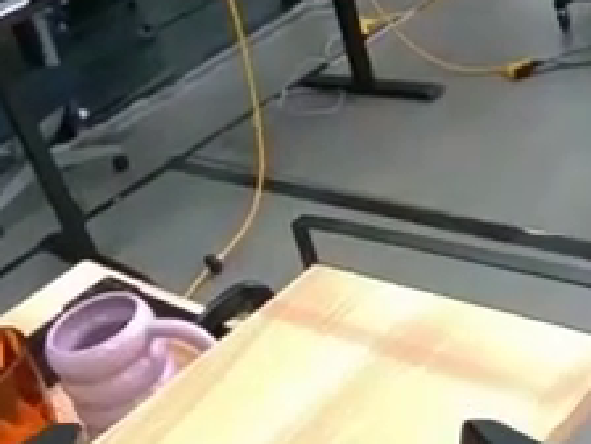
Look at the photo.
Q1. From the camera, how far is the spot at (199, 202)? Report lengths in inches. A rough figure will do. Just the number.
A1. 126

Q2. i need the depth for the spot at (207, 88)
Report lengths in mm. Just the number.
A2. 4291

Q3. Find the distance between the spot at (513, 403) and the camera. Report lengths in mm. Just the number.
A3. 378

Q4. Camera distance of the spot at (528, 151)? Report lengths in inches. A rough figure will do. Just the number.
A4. 106

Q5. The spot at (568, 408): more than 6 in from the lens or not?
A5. Yes

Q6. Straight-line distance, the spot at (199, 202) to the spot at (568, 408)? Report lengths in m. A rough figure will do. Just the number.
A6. 2.87

